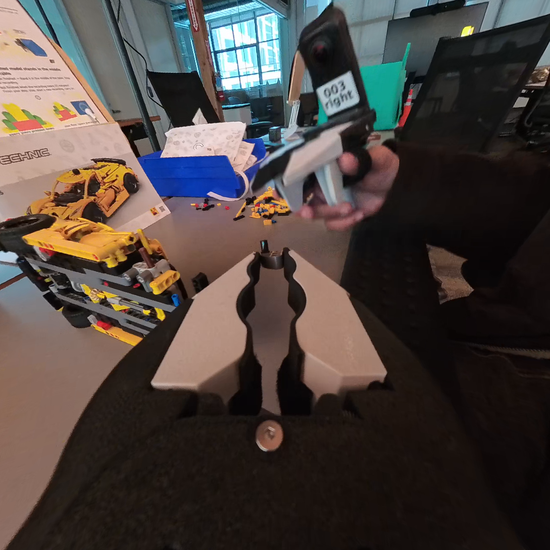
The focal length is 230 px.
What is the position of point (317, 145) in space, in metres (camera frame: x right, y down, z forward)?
(0.034, -0.103, 0.182)

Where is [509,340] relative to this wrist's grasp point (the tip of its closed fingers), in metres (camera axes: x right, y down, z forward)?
(0.237, 0.081, 0.081)

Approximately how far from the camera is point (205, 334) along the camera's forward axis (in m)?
0.078

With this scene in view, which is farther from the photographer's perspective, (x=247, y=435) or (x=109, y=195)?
(x=109, y=195)

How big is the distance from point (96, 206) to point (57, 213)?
0.207ft

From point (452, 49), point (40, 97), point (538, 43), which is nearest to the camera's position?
point (40, 97)

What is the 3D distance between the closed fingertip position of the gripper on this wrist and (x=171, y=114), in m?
1.481

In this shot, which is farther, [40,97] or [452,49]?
[452,49]

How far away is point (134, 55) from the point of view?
394.6cm

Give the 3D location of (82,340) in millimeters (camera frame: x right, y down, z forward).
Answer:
(-217, 74, 261)

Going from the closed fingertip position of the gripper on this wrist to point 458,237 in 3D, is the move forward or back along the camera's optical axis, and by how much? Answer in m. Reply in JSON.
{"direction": "forward", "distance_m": 0.125}

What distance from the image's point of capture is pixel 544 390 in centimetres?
21.7

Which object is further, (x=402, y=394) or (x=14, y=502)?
(x=14, y=502)

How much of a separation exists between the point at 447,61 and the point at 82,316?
5.007ft

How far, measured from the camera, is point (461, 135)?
3.049 feet

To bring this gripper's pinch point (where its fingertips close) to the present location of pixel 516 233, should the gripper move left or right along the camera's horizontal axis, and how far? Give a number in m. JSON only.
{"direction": "right", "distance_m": 0.266}

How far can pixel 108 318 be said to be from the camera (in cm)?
24.1

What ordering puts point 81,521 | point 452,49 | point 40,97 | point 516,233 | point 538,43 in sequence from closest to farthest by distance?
point 81,521, point 516,233, point 40,97, point 538,43, point 452,49

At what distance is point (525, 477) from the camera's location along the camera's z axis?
17.2cm

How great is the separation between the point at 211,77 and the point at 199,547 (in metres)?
4.953

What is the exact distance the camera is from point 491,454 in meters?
0.181

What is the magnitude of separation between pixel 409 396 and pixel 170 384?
2.53 inches

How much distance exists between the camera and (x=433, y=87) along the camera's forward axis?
40.97 inches

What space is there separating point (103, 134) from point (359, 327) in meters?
0.572

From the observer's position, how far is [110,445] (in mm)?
51

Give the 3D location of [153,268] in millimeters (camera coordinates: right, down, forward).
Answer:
(-90, -5, 171)

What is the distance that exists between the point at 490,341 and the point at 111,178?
63.1 cm
